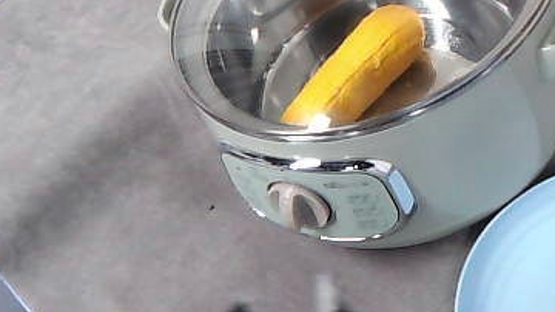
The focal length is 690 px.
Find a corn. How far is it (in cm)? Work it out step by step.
Location: (383, 45)
Opposite edges: (335, 52), (380, 96)
Size in pixels = sqrt((380 - 335)^2 + (96 - 52)^2) = 63 px
Real size: about 4.2 cm
Depth = focal length * real size / size in pixels = 690 * 4.2 / 63 = 46.0 cm
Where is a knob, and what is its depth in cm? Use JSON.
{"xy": [301, 207], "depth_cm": 40.1}
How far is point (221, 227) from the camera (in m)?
0.527
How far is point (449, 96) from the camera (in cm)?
35.0
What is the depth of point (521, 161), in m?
0.407
